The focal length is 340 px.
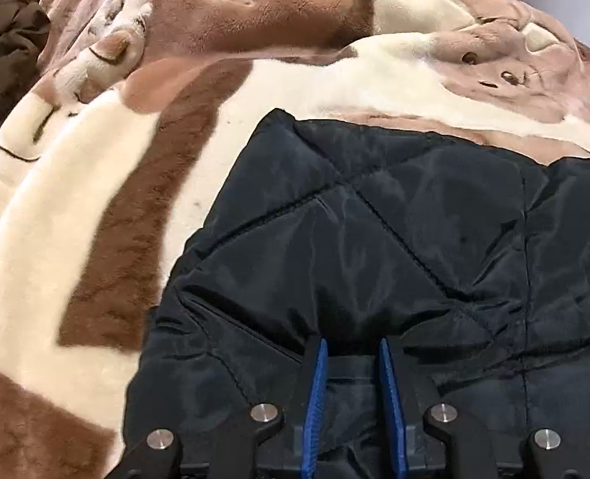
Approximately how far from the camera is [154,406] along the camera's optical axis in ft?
0.348

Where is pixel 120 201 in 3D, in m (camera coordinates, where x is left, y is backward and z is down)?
(0.131, -0.230, -0.029)

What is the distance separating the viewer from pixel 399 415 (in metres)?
0.071

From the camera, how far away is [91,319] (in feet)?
0.565

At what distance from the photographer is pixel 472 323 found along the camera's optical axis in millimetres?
108

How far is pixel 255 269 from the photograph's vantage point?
0.128m

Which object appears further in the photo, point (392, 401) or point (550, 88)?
point (550, 88)

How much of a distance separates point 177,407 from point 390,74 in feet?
1.239

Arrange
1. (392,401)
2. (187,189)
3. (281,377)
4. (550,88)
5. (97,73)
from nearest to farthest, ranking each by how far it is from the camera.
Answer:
(392,401), (281,377), (187,189), (97,73), (550,88)

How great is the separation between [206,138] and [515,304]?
9.79 inches

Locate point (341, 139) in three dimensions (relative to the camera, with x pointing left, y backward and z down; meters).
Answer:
(-0.020, -0.152, -0.046)

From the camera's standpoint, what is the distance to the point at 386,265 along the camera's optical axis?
0.121 meters

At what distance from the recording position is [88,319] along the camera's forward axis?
17.2 centimetres

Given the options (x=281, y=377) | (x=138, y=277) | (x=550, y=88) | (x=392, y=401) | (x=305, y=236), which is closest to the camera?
(x=392, y=401)

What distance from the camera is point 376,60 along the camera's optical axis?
1.163 feet

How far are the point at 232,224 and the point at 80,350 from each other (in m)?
0.120

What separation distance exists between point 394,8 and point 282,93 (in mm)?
274

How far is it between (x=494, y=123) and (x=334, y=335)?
0.325m

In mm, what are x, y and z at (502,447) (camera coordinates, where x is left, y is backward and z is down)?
(-44, -56, 47)

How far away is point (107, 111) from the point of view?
0.284 m

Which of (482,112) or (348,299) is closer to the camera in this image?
(348,299)
